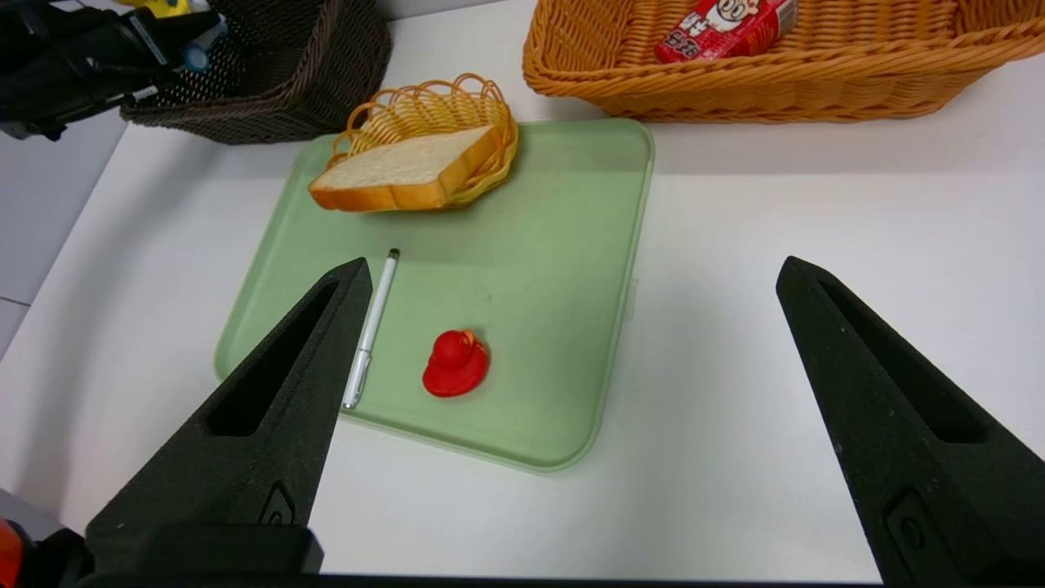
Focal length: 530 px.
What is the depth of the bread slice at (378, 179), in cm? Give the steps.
Real size ≈ 13.3 cm
Edge pixels: (310, 191), (482, 163)
Size in pixels = √((482 - 310)² + (191 - 163)²) = 174 px
Distance = focal length × real size / size in pixels = 530 × 13.3 / 174 = 40.5 cm
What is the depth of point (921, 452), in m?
0.07
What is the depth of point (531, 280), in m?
0.40
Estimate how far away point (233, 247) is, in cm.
56.5
